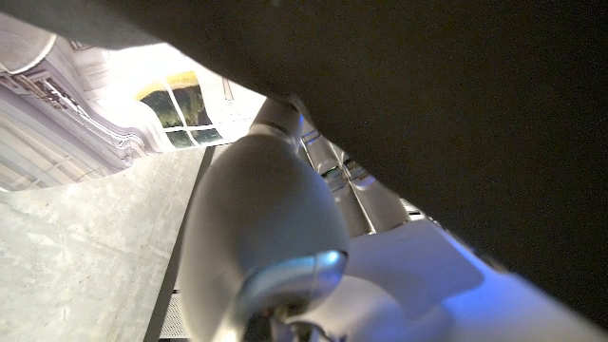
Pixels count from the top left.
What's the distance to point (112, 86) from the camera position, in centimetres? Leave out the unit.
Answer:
44
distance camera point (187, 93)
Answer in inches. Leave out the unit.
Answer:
20
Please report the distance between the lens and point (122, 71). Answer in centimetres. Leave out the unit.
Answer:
43
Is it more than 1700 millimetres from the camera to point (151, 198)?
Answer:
no
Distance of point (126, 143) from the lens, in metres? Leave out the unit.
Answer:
0.60
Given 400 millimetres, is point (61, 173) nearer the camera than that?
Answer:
no
